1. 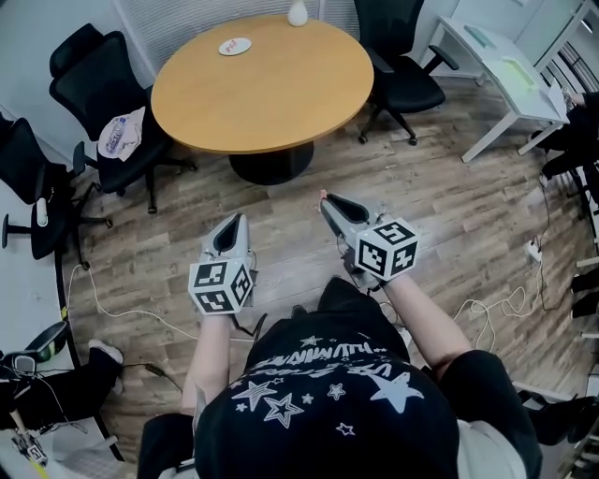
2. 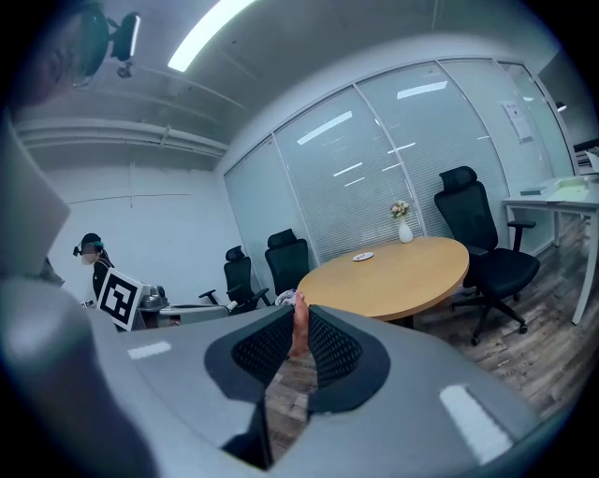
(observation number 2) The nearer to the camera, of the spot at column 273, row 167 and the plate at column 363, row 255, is the plate at column 363, row 255.
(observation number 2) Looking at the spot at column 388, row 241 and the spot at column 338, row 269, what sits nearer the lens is the spot at column 338, row 269.
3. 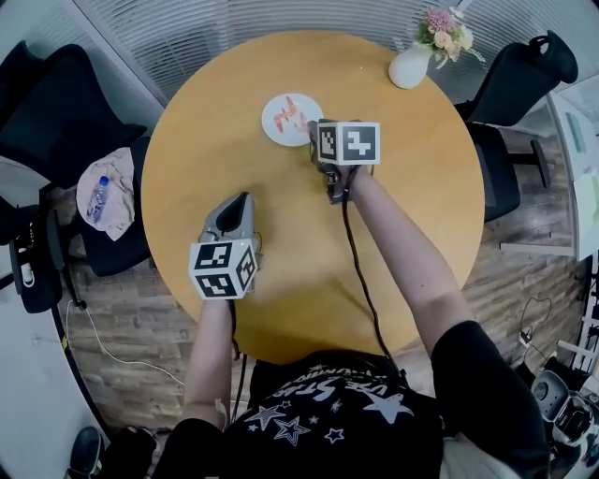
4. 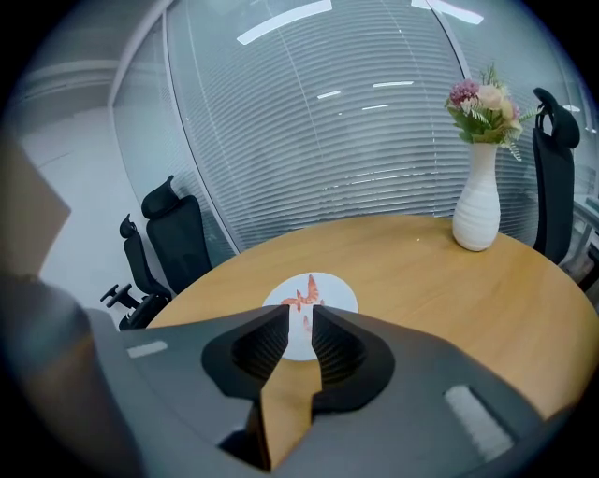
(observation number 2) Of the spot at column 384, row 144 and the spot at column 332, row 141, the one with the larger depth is the spot at column 332, row 141.
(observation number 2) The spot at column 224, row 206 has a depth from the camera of 2031mm.
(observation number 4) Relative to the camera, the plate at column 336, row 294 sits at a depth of 210mm.
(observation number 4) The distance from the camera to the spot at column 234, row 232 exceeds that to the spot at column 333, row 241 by 330mm.
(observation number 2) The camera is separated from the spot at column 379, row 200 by 1156mm.
